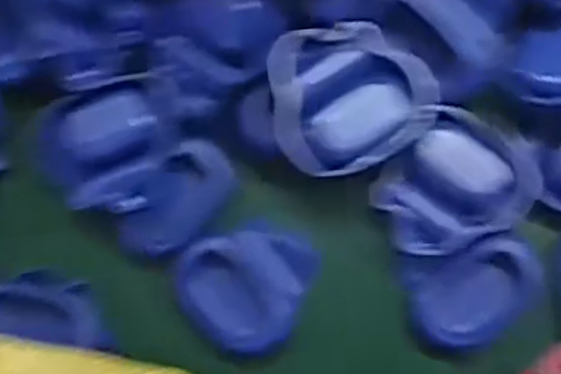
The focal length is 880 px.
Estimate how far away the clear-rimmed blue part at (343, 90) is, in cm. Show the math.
Opposite edges: (269, 92), (440, 92)
Actual size ≈ 7.5 cm
Size in pixels = 440 - 269 = 171 px
Distance = focal length · actual size / size in pixels = 880 · 7.5 / 171 = 38.6 cm
